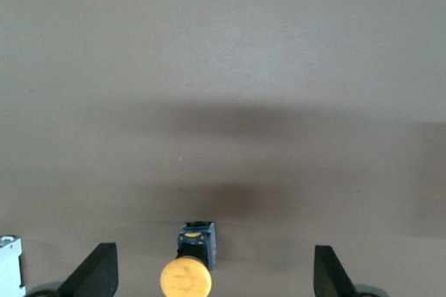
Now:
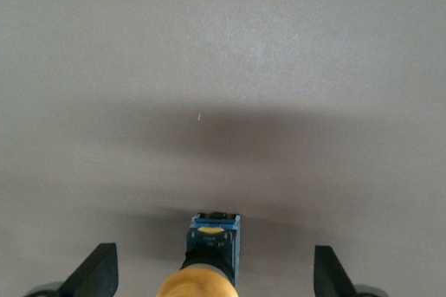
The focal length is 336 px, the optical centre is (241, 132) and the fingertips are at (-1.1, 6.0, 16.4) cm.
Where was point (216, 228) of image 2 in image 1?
[197, 232]
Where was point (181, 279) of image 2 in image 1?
[174, 265]
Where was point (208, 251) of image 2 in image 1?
[191, 248]
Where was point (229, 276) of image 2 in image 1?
[205, 262]
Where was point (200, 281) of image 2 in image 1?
[185, 266]
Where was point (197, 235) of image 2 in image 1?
[184, 238]
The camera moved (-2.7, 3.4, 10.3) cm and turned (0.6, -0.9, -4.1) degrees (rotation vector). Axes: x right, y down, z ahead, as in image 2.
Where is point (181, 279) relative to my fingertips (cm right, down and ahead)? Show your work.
Same point in image 1: (174, 265)
Lens distortion: small
Corrected for the turn = (174, 265) rotated by (-0.6, 0.9, 4.1) degrees = (170, 264)
Disparity in y = 264 - 279 = -15 px
Pixels from centre = 264 - 132 = 132 px
Depth = (focal length * move down - pixels from centre * move ahead) / disparity = (336 * 3.4 - 132 * 10.3) / (-15) = (1142.4 - 1359.6) / (-15) = -217.2 / (-15) = 14.5 cm
Right of the camera = (x - centre x) * depth / focal length = (181 - 241) * 14.5 / 336 = -2.6 cm
Down from the camera = (y - centre y) * depth / focal length = (279 - 132) * 14.5 / 336 = 6.3 cm
Offset = (right, down, depth) - fingertips = (-2.6, 6.3, 14.5) - (-1.1, 6.0, 16.4) = (-1.5, 0.3, -1.9) cm
Between the fingers? yes
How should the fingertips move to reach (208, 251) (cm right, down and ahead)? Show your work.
Same point in image 1: (191, 248)
Lens distortion: small
Corrected for the turn = (191, 248) rotated by (-0.6, 0.9, 4.1) degrees = (188, 248)
Disparity in x = 188 - 208 = -20 px
Pixels from centre = 188 - 241 = -53 px
Depth = (focal length * move right - pixels from centre * move ahead) / disparity = (336 * (-2.7) - (-53) * 10.3) / (-20) = (-907.2 - (-545.9)) / (-20) = -361.3 / (-20) = 18.1 cm
Right of the camera = (x - centre x) * depth / focal length = (208 - 241) * 18.1 / 336 = -1.8 cm
Down from the camera = (y - centre y) * depth / focal length = (251 - 132) * 18.1 / 336 = 6.4 cm
Offset = (right, down, depth) - fingertips = (-1.8, 6.4, 18.1) - (-1.1, 6.0, 16.4) = (-0.7, 0.4, 1.7) cm
Between the fingers? no
